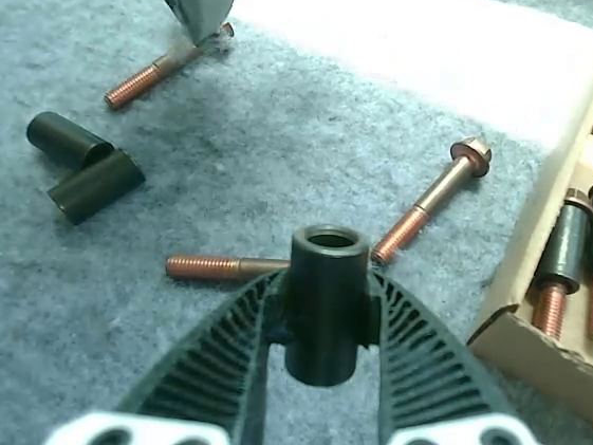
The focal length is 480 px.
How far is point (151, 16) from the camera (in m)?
0.274
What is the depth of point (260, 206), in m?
0.213
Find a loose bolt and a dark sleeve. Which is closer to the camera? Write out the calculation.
Loose bolt: at (227, 266), depth ~ 18.9 cm
Dark sleeve: at (329, 307), depth ~ 11.2 cm
Compare the depths: 11.2 < 18.9
Answer: dark sleeve
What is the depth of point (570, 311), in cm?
19.4
